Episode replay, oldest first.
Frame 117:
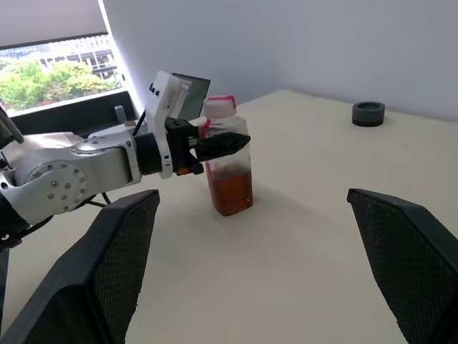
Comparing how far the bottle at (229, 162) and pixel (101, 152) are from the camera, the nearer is pixel (101, 152).
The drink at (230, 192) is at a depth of 380 mm.
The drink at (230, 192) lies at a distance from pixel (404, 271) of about 311 mm.
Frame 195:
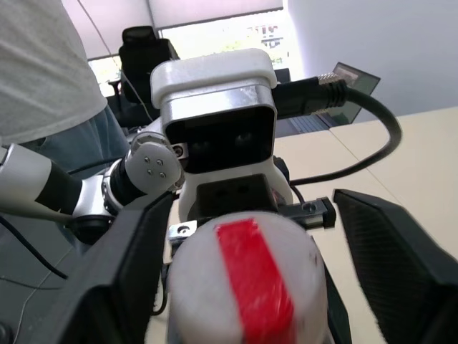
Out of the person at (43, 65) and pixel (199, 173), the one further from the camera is the person at (43, 65).
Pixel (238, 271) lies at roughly 76 mm from the camera.
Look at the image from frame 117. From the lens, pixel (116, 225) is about 69 mm away.
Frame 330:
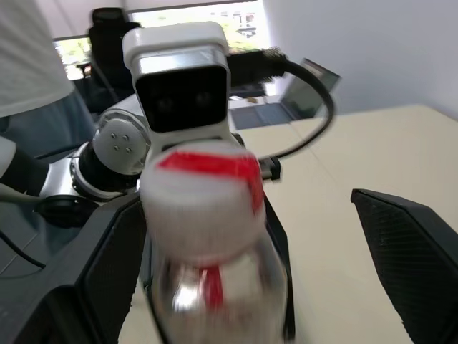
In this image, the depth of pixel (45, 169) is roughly 300 mm.
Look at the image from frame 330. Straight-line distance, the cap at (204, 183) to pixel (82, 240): 35 mm.
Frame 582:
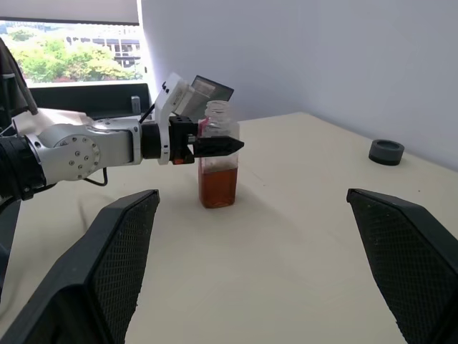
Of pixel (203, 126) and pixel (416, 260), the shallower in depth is pixel (416, 260).
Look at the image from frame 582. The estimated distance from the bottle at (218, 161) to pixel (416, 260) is 346 mm.
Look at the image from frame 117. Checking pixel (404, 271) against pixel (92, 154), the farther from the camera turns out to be pixel (92, 154).
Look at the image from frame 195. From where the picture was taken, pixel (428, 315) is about 60 mm away.
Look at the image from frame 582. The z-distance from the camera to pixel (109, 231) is 68 mm.
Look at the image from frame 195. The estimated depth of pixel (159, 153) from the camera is 244 mm.
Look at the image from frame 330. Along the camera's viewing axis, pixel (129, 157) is 248 mm out.
